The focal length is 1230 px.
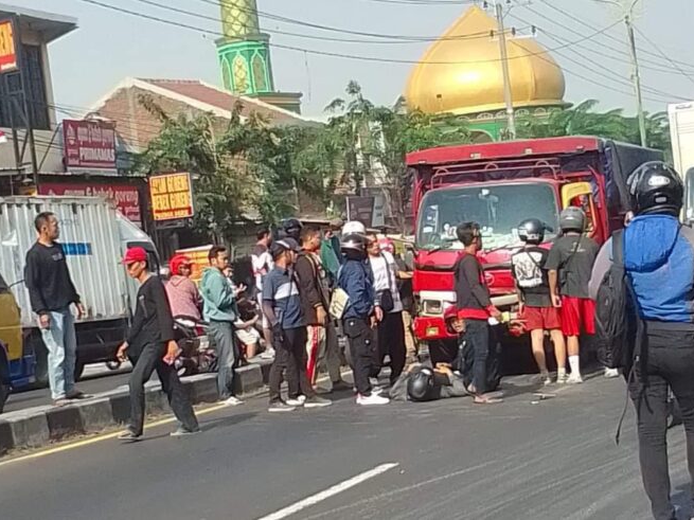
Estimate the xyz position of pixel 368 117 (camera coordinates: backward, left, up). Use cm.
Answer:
(-4000, -69, 465)

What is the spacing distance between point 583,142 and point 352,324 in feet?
13.7

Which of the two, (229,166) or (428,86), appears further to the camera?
(428,86)

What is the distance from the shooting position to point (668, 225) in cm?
591

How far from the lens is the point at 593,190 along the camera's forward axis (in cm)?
1467

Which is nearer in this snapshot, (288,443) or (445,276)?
(288,443)

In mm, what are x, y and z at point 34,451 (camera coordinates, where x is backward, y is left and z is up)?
(-10772, 2734, -1678)

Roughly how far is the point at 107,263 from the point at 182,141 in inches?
623

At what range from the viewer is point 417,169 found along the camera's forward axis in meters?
15.5

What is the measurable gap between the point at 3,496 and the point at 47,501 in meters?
0.49

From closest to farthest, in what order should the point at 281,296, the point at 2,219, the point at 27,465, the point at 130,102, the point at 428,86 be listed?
the point at 27,465, the point at 281,296, the point at 2,219, the point at 130,102, the point at 428,86

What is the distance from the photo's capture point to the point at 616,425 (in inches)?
385

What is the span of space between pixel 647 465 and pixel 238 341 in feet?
31.7

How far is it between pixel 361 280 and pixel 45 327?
3115mm

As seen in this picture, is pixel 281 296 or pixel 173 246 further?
pixel 173 246

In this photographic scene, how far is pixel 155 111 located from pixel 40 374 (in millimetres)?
20069

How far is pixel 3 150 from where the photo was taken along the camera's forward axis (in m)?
30.1

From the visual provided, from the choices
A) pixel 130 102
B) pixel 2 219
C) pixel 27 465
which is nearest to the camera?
pixel 27 465

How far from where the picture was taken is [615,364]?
5903 mm

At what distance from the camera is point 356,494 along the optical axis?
25.5 ft

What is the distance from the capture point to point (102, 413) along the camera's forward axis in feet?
38.9

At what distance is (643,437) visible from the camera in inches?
234

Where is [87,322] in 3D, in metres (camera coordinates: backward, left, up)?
(-18.67, 3.94, -0.95)
